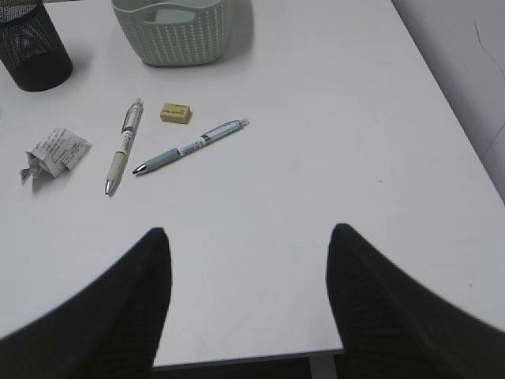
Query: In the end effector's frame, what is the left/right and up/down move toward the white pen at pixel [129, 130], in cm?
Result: Left 13.5 cm, then down 6.7 cm
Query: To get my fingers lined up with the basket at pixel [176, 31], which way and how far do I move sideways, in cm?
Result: Left 8.3 cm
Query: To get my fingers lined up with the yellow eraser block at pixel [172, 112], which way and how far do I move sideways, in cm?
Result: Left 8.6 cm
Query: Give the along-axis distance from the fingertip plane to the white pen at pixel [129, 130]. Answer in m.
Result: 0.337 m
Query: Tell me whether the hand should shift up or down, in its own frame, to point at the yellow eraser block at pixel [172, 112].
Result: Down
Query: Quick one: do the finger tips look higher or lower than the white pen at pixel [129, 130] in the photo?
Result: Lower
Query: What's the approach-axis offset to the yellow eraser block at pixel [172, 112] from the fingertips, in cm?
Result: 35.5 cm
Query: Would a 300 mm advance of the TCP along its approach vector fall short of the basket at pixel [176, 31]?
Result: Yes
